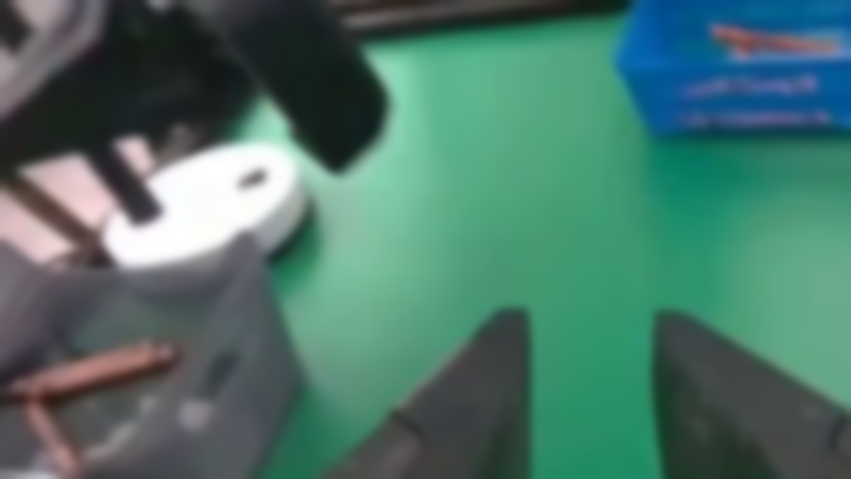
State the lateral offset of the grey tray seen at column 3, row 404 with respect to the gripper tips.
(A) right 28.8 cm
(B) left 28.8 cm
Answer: B
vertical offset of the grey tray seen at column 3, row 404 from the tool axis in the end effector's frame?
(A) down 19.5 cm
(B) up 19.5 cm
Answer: A
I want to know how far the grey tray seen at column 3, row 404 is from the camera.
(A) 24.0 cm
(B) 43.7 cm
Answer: B
